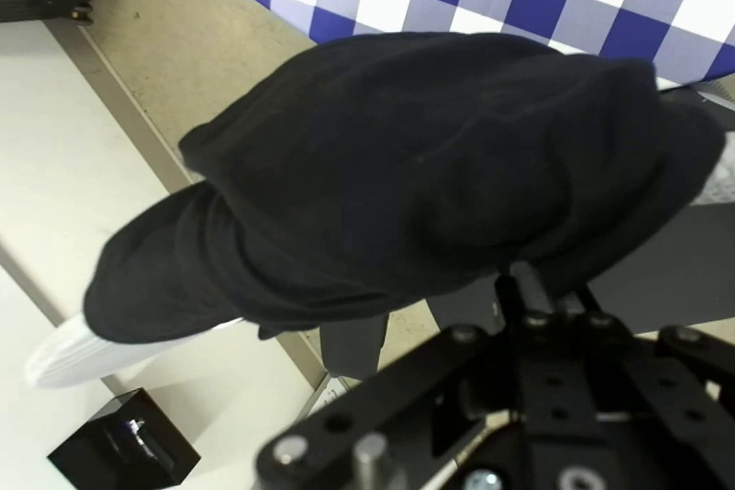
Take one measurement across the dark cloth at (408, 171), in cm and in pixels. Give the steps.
Actual span: about 19.0 cm
Edge pixels: (152, 207), (720, 128)
Apparent span = sqrt((720 - 152)^2 + (207 - 128)^2) = 573 px
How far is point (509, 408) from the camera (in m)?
0.126
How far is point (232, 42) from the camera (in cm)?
127.6
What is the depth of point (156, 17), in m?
1.306
